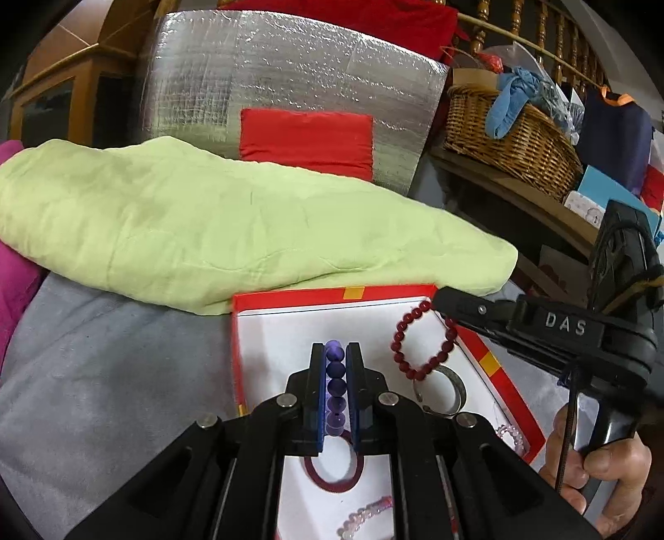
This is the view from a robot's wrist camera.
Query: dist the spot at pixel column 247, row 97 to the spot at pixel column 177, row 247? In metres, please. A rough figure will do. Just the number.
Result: 0.66
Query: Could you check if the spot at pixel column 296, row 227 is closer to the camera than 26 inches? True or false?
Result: true
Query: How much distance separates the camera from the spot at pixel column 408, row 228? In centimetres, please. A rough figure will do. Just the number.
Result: 38
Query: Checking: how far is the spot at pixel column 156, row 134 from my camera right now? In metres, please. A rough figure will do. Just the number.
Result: 0.56
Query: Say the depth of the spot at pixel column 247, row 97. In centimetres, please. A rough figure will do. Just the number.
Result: 58
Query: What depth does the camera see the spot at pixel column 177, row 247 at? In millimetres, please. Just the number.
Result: 207
